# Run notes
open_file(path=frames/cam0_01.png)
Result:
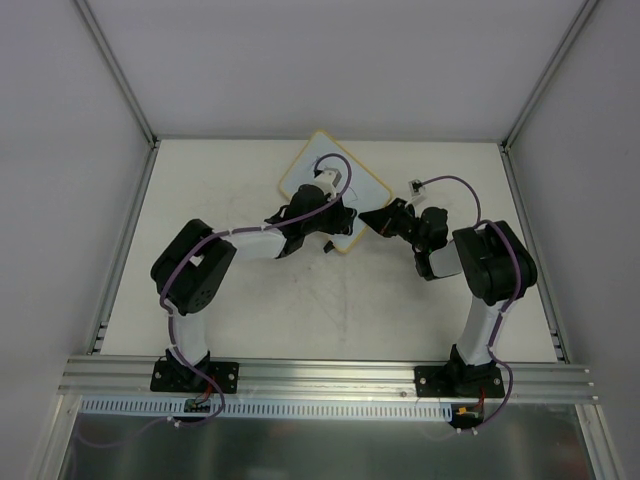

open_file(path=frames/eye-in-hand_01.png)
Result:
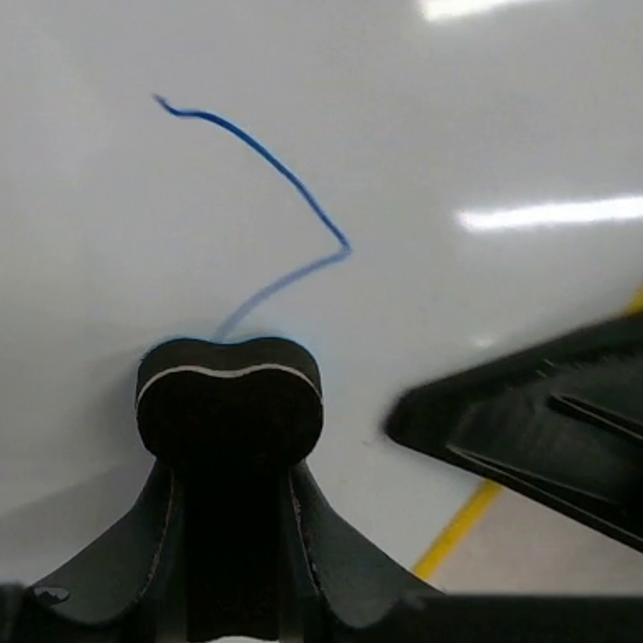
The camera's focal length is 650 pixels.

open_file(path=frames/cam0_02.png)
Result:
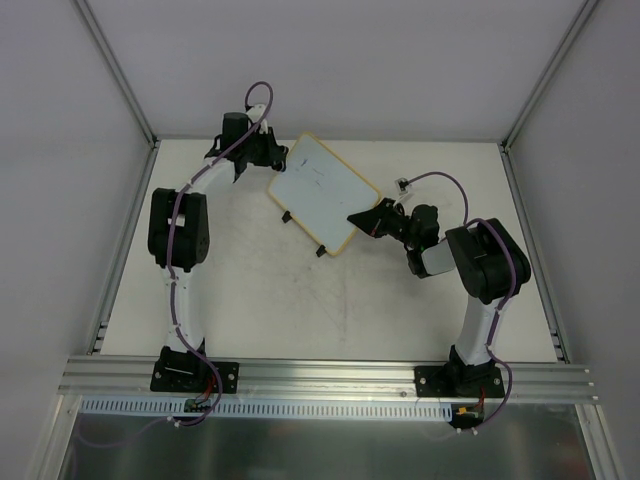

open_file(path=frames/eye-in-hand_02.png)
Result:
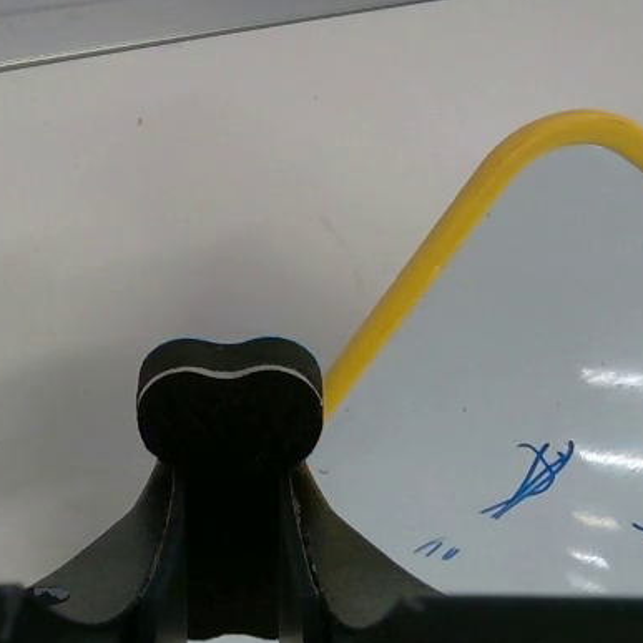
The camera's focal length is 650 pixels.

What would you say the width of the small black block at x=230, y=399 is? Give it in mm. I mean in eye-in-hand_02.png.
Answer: 37 mm.
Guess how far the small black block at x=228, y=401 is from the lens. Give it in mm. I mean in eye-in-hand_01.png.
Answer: 127 mm.
